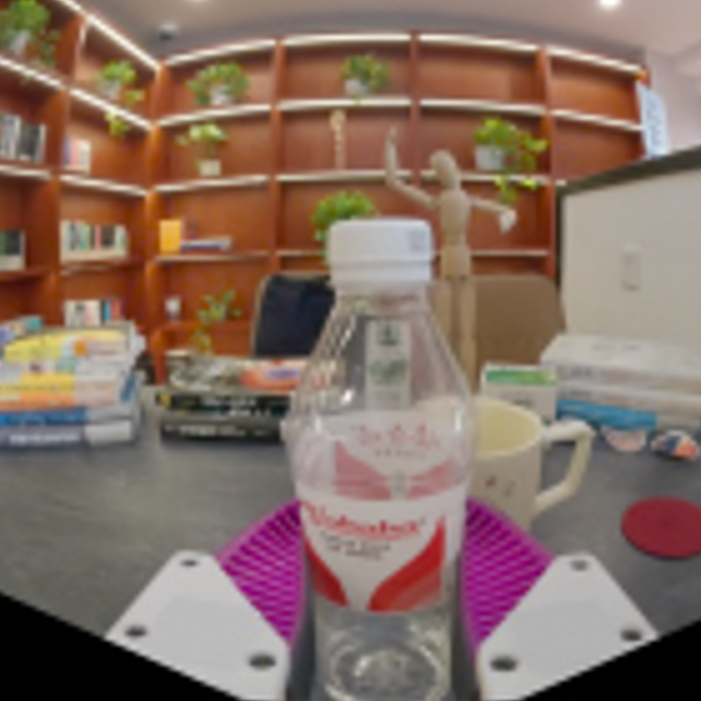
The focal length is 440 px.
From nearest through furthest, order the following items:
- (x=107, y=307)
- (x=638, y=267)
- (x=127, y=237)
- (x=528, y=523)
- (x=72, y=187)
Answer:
(x=528, y=523) → (x=638, y=267) → (x=72, y=187) → (x=107, y=307) → (x=127, y=237)

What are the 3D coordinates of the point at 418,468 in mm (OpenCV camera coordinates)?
(15, 27, 98)

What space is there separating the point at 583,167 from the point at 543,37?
0.899 meters

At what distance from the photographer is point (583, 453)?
0.810 feet

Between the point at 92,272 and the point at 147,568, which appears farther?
the point at 92,272

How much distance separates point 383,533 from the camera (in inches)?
3.96

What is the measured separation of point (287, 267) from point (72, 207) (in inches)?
53.33

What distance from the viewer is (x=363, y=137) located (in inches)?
92.32

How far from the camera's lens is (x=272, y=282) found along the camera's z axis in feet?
3.857

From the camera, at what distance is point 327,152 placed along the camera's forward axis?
7.864 feet

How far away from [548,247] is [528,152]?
22.35 inches

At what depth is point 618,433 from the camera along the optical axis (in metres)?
0.438

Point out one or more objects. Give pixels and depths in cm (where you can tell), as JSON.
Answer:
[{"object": "desk", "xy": [72, 523], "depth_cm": 30.0}, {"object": "water bottle", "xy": [383, 463]}, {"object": "cup", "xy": [528, 453], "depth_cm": 21.4}]

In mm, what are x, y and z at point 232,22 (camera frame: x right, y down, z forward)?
(-764, -1958, 2028)

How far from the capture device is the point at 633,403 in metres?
0.438

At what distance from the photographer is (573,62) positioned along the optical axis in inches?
79.62

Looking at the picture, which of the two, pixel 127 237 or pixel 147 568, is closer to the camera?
pixel 147 568

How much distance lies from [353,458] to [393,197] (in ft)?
8.186
